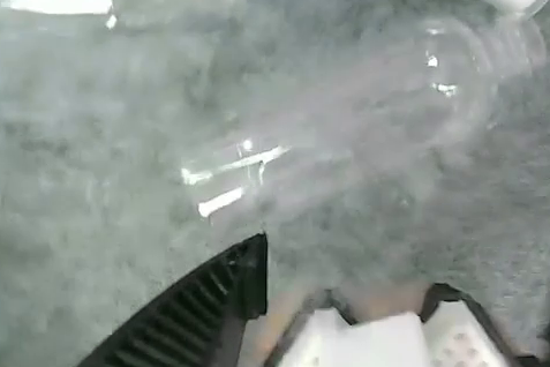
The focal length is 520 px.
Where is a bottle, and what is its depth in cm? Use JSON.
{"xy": [413, 94], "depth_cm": 18.4}
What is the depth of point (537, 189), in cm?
20.4
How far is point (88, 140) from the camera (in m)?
0.191
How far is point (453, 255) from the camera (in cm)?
21.9
